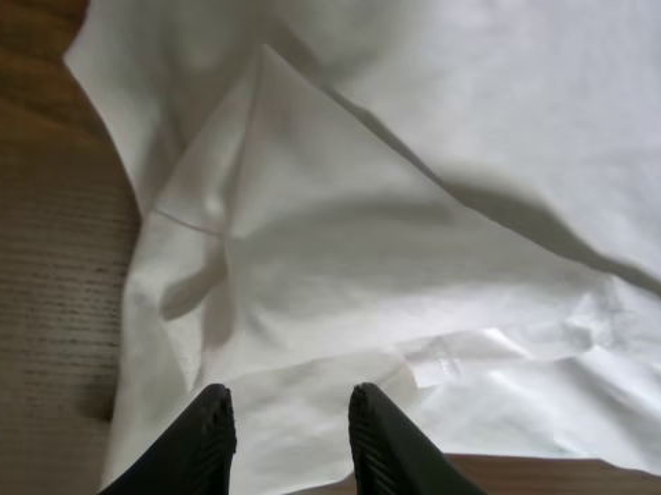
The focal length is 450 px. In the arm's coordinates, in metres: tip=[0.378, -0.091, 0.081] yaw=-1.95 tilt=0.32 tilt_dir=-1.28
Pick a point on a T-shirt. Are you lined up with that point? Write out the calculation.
T-shirt: pixel (317, 235)
Where the gripper would land: (238, 283)
Gap right in the picture ≈ 0.032 m
Gap up in the picture ≈ 0.016 m
Picture right, in the arm's axes = (cos(yaw), sin(yaw)) = (cos(-1.95), sin(-1.95)) = (-0.370, -0.929)
Picture up, in the arm's axes = (-sin(yaw), cos(yaw)) = (0.929, -0.370)
Move = gap right × picture right + gap up × picture up = 0.032 × (-0.370, -0.929) + 0.016 × (0.929, -0.370) = (0.003, -0.036) m
Goal = tip + move = (0.378, -0.091) + (0.003, -0.036) = (0.381, -0.127) m
Distance to move = √(0.003² + (-0.036)²) = 0.036 m
Lined up (within 0.02 m)? 0.036 ≥ 0.02, so no
